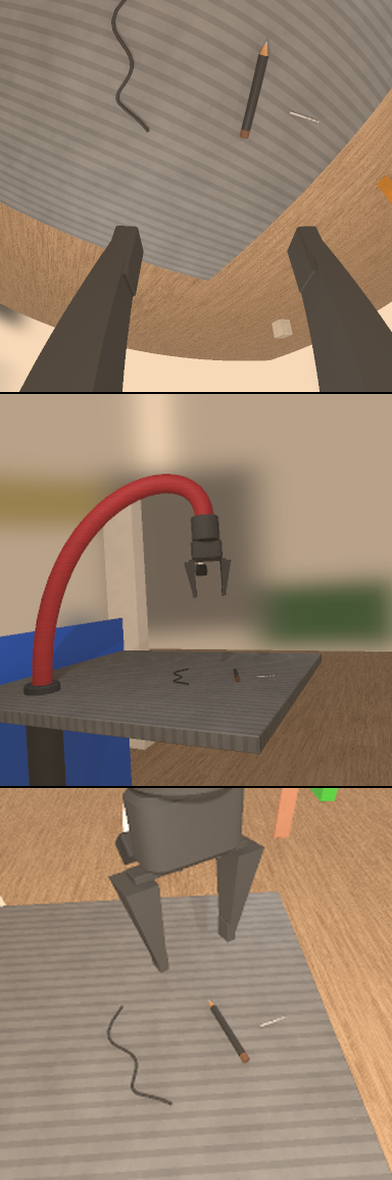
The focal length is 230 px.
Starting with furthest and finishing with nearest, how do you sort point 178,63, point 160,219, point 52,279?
1. point 52,279
2. point 160,219
3. point 178,63

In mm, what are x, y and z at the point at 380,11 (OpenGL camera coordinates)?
(239, 243, -168)

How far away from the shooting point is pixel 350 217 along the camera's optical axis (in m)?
1.38

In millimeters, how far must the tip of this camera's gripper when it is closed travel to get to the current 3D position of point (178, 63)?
226

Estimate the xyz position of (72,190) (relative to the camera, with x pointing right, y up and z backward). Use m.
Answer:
(-0.211, 0.010, -0.360)

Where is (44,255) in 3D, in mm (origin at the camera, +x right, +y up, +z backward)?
(-1299, -508, -1670)

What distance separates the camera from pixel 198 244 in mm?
445

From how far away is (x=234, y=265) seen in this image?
5.532 feet

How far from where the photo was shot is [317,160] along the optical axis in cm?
32.4

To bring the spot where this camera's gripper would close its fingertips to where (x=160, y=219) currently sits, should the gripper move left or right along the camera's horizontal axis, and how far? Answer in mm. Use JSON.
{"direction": "left", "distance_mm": 71}

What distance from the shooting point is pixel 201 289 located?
1921 millimetres

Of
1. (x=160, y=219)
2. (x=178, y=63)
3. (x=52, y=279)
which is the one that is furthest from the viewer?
(x=52, y=279)

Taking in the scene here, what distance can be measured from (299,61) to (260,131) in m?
0.11

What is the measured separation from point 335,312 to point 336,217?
5.245 ft

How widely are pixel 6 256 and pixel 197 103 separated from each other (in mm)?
2504

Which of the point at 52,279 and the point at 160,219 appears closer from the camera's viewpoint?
the point at 160,219

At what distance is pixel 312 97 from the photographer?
26.2 cm

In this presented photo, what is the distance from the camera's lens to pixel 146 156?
0.32 meters

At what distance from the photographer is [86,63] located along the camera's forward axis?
234 millimetres

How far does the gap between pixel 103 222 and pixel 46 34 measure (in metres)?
0.32

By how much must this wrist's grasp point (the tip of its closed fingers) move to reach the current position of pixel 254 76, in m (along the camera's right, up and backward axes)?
(0.058, 0.159, -0.143)

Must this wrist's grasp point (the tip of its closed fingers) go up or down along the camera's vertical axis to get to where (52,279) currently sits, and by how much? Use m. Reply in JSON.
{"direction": "down", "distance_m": 0.806}

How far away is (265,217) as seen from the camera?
0.40 meters

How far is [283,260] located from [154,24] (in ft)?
5.79

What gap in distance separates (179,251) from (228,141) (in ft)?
0.83
